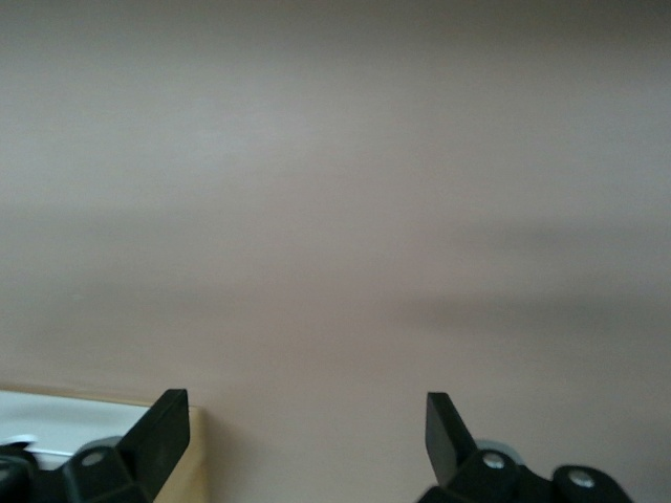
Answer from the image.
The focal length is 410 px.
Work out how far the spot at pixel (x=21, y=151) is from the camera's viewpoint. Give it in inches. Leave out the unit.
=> 19.8
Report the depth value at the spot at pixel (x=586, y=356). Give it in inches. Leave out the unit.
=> 18.0
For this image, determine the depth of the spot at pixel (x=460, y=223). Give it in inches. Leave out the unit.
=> 17.6
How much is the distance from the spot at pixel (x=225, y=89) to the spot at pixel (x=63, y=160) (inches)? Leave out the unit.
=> 9.0
